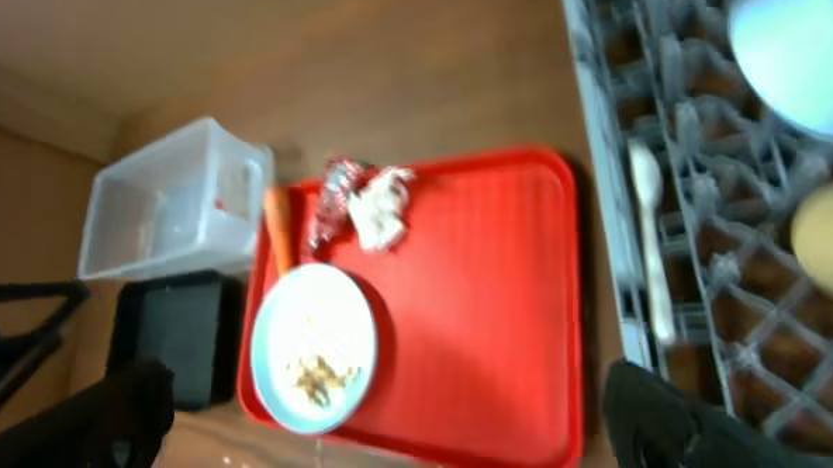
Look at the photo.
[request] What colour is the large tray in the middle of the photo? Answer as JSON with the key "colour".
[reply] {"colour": "red"}
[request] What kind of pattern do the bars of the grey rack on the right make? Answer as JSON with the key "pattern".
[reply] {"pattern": "lattice"}
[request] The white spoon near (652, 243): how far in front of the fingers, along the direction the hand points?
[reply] 23.7 cm
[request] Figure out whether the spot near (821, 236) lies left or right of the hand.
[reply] right
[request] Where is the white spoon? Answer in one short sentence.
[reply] The white spoon is in the grey rack on the right.
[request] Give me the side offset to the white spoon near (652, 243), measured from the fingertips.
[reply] right by 20.2 cm
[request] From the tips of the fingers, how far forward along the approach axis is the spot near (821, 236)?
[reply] 14.9 cm
